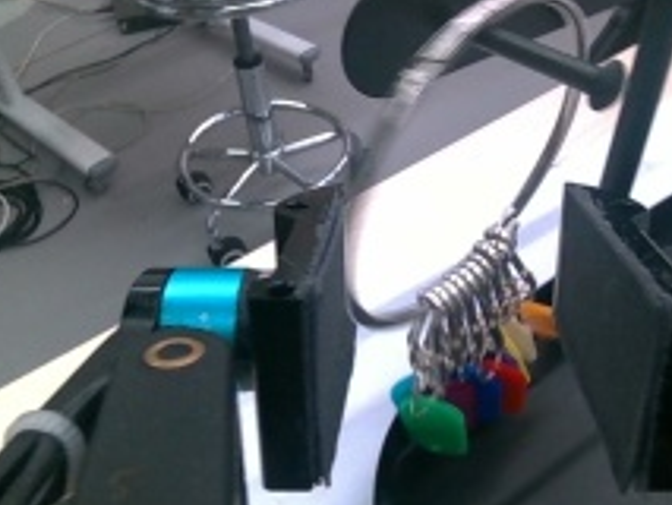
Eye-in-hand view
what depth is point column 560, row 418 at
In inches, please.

10.8 in, roughly.

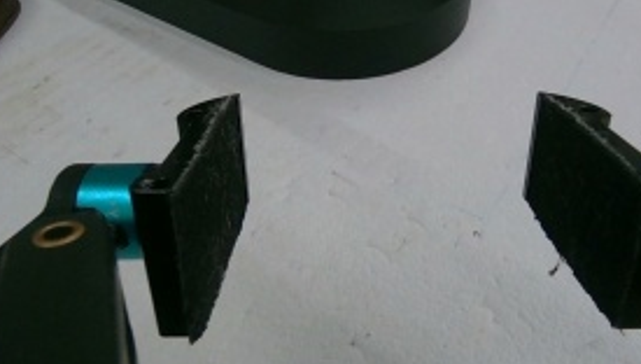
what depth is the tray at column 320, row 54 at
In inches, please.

9.8 in, roughly.

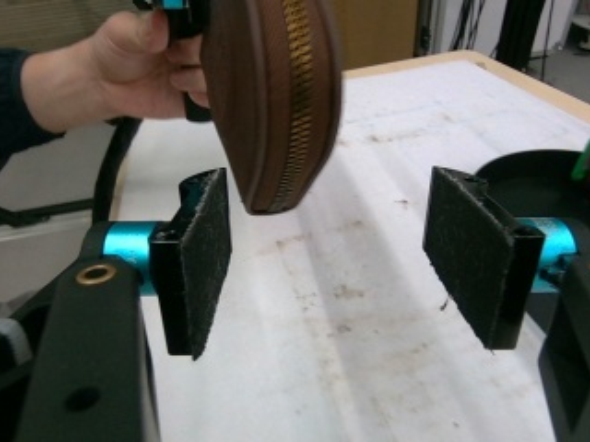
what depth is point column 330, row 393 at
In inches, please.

9.0 in, roughly.

